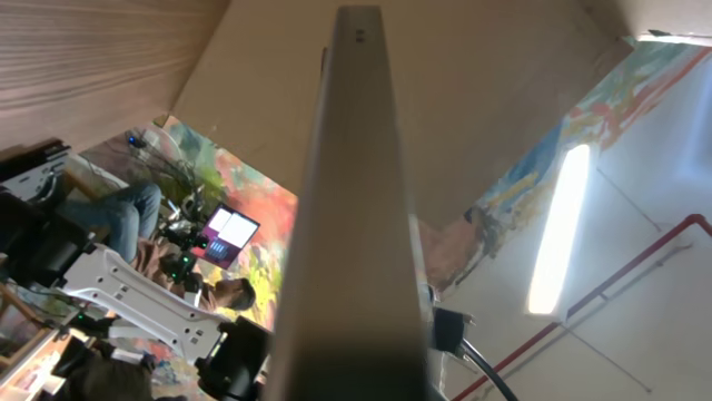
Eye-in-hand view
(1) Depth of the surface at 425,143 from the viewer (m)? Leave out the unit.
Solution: 0.91
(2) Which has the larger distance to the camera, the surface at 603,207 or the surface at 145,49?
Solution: surface at 603,207
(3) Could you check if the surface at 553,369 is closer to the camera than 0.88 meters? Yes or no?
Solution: no
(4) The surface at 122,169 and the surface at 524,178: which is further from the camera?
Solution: surface at 524,178
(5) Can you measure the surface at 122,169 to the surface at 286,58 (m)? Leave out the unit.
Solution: 1.89
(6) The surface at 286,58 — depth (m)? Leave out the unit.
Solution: 0.84
